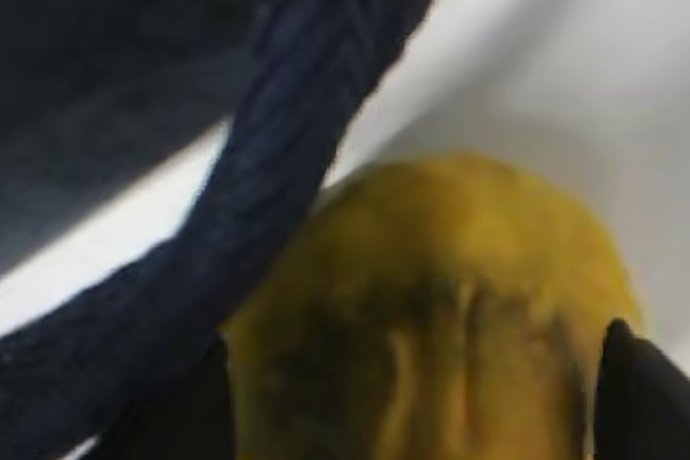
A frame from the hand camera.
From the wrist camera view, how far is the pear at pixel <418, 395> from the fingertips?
0.011 m
